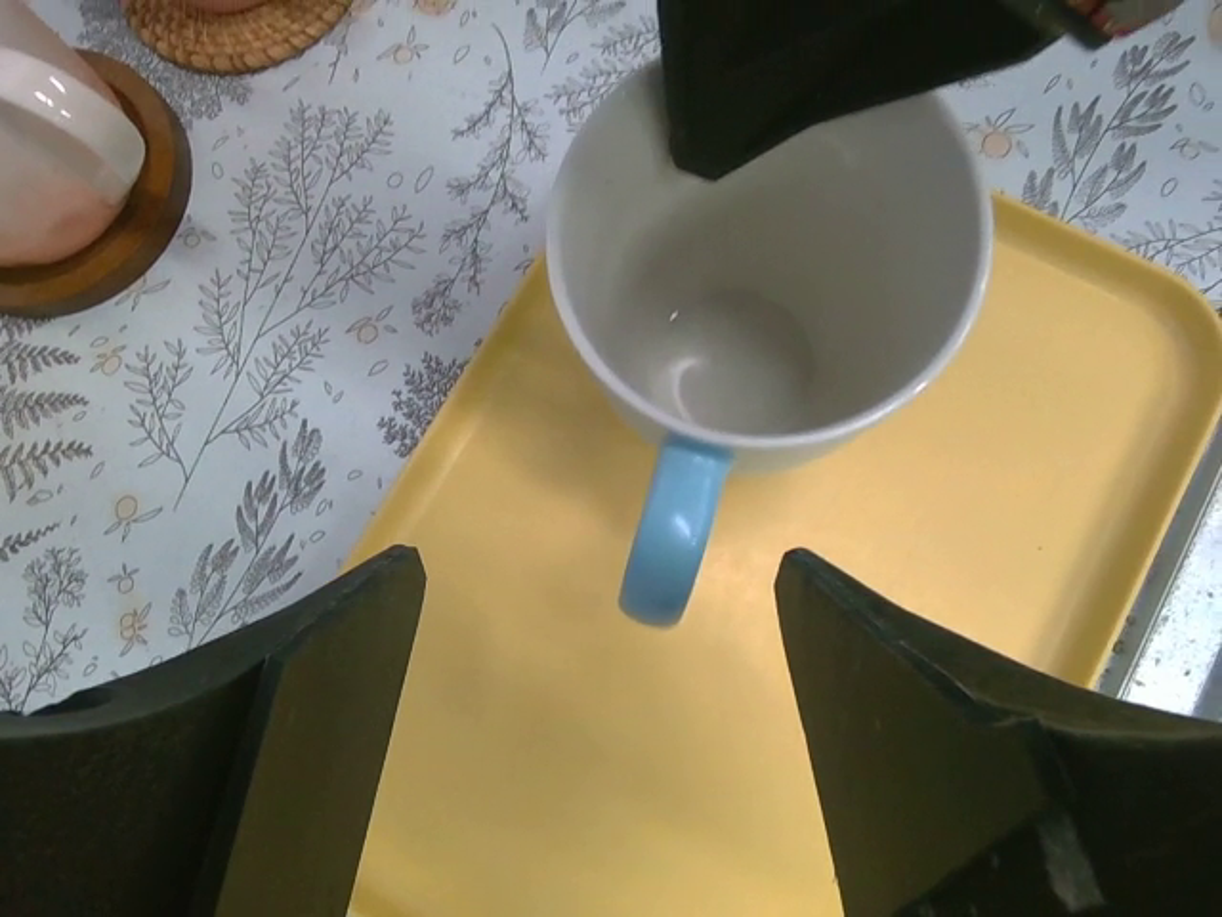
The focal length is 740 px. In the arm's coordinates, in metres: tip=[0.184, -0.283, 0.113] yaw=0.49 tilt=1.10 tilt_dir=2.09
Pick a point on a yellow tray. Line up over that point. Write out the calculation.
Yellow tray: pixel (592, 763)
Going straight down, the gripper lands at: (619, 592)
Offset right in the image ≈ -0.009 m
Offset up in the image ≈ -0.053 m
Image right, in the arm's axes = (cos(yaw), sin(yaw)) = (cos(0.49), sin(0.49)) = (0.882, 0.471)
Image up, in the arm's axes = (-sin(yaw), cos(yaw)) = (-0.471, 0.882)
Move = offset right · image right + offset up · image up = -0.009 · (0.882, 0.471) + (-0.053) · (-0.471, 0.882) = (0.017, -0.051) m
Target = tip + move = (0.184, -0.283) + (0.017, -0.051) = (0.201, -0.334) m
Distance to move = √(0.017² + (-0.051)²) = 0.054 m
Lined up before the move (within 0.02 m)? 0.054 ≥ 0.02, so no
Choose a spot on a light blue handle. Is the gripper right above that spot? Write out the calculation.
Light blue handle: pixel (690, 476)
Going straight down, the gripper lands at: (619, 592)
Offset right in the image ≈ 0.018 m
Offset up in the image ≈ 0.014 m
Image right, in the arm's axes = (cos(yaw), sin(yaw)) = (cos(0.49), sin(0.49)) = (0.882, 0.471)
Image up, in the arm's axes = (-sin(yaw), cos(yaw)) = (-0.471, 0.882)
Move = offset right · image right + offset up · image up = 0.018 · (0.882, 0.471) + 0.014 · (-0.471, 0.882) = (0.009, 0.021) m
Target = tip + move = (0.184, -0.283) + (0.009, 0.021) = (0.193, -0.262) m
Distance to move = √(0.009² + 0.021²) = 0.023 m
Lined up (within 0.02 m)? 0.023 ≥ 0.02, so no
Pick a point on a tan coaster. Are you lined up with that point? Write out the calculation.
Tan coaster: pixel (256, 39)
Going straight down, the gripper lands at: (619, 592)
Offset right in the image ≈ -0.145 m
Offset up in the image ≈ 0.217 m
Image right, in the arm's axes = (cos(yaw), sin(yaw)) = (cos(0.49), sin(0.49)) = (0.882, 0.471)
Image up, in the arm's axes = (-sin(yaw), cos(yaw)) = (-0.471, 0.882)
Move = offset right · image right + offset up · image up = -0.145 · (0.882, 0.471) + 0.217 · (-0.471, 0.882) = (-0.230, 0.123) m
Target = tip + move = (0.184, -0.283) + (-0.230, 0.123) = (-0.046, -0.160) m
Distance to move = √((-0.230)² + 0.123²) = 0.261 m
Lined up (within 0.02 m)? 0.261 ≥ 0.02, so no
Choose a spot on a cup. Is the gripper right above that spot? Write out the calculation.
Cup: pixel (757, 314)
Going straight down, the gripper lands at: (619, 592)
Offset right in the image ≈ 0.044 m
Offset up in the image ≈ 0.084 m
Image right, in the arm's axes = (cos(yaw), sin(yaw)) = (cos(0.49), sin(0.49)) = (0.882, 0.471)
Image up, in the arm's axes = (-sin(yaw), cos(yaw)) = (-0.471, 0.882)
Move = offset right · image right + offset up · image up = 0.044 · (0.882, 0.471) + 0.084 · (-0.471, 0.882) = (-0.001, 0.095) m
Target = tip + move = (0.184, -0.283) + (-0.001, 0.095) = (0.183, -0.188) m
Distance to move = √((-0.001)² + 0.095²) = 0.095 m
Lined up (within 0.02 m)? 0.095 ≥ 0.02, so no
